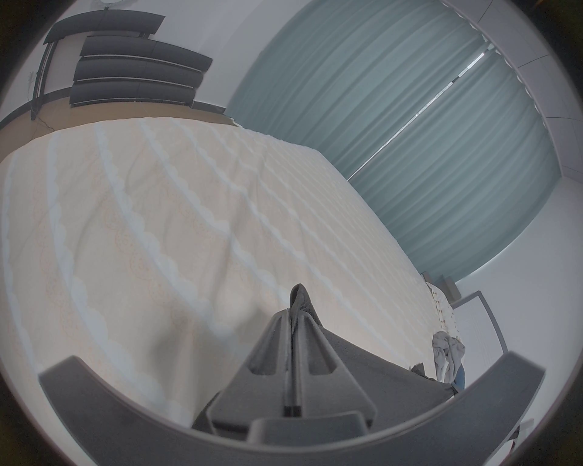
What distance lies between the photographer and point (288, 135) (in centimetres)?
146.5

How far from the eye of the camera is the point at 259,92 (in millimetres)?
1356

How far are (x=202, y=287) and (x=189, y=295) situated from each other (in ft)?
0.046

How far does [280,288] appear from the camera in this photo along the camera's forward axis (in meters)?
0.184

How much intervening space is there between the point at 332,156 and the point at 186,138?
54.87 inches

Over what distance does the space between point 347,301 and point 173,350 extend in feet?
0.838

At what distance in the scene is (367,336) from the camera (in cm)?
23.2

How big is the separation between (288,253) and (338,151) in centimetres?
141.9

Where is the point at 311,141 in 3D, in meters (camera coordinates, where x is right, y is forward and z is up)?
(0.208, 1.397, 0.885)

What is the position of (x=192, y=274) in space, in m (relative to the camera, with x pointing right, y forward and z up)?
(-0.090, 0.128, -0.038)

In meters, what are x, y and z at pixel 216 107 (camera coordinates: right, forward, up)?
(-0.840, 1.402, 1.437)

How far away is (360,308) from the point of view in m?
0.266

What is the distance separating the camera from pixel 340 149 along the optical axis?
1.311 metres

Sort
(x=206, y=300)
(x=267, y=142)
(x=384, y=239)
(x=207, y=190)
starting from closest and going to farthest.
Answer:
(x=206, y=300), (x=207, y=190), (x=267, y=142), (x=384, y=239)

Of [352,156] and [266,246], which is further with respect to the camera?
[352,156]

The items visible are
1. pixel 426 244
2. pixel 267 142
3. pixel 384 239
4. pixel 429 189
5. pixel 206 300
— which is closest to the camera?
pixel 206 300

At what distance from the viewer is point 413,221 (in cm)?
125.9

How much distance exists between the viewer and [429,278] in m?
1.313

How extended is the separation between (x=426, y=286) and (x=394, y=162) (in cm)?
111.4

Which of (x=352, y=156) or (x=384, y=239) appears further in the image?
(x=352, y=156)

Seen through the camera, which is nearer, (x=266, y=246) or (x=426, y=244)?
(x=266, y=246)

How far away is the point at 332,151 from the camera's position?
1.350 meters

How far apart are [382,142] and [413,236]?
36.72 inches
